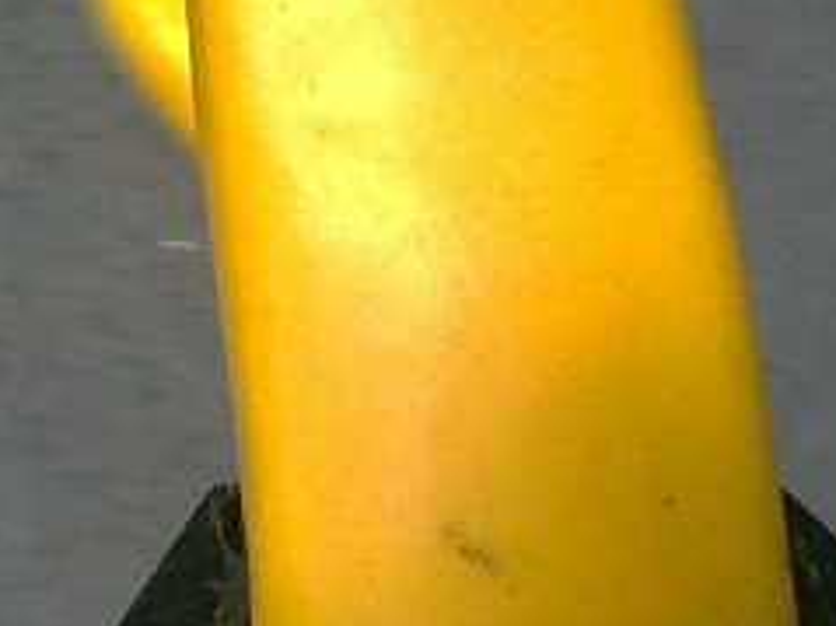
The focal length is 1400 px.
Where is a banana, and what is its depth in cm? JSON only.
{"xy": [466, 323], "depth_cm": 7.3}
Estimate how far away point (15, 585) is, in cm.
26.7
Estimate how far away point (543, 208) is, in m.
0.07
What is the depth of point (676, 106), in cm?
8.0
